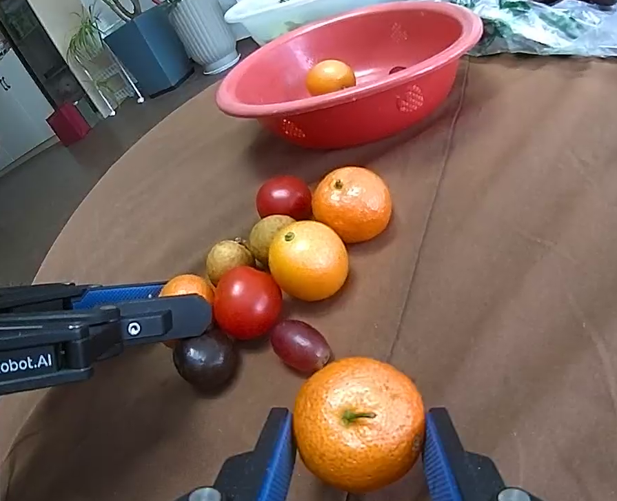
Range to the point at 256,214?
26.7 centimetres
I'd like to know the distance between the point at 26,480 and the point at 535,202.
34.1 centimetres
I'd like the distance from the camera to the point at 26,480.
19.5 centimetres
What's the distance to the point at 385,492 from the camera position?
12.7 centimetres
